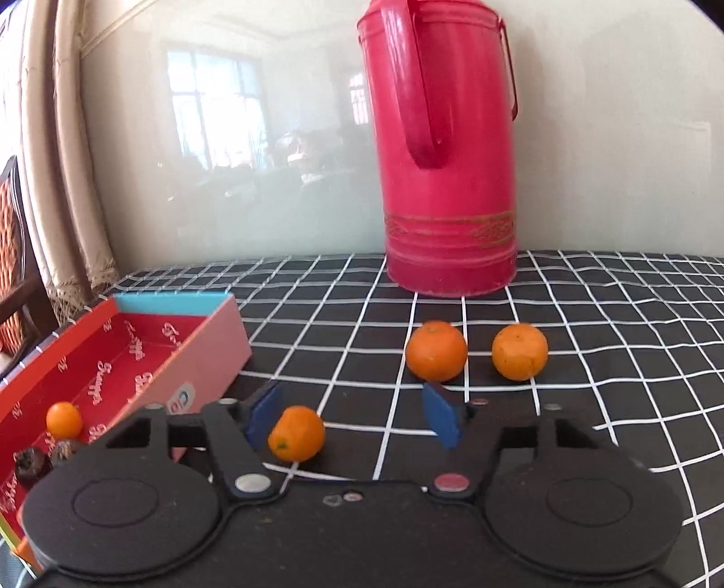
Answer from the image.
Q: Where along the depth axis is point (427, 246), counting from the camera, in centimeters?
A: 30.1 centimeters
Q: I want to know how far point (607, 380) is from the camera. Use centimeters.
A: 17.8 centimeters
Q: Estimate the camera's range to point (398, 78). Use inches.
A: 8.0 inches
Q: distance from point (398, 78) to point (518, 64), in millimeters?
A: 233 millimeters
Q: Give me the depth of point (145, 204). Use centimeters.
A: 51.7 centimeters
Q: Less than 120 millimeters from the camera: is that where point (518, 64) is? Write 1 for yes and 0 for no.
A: 0
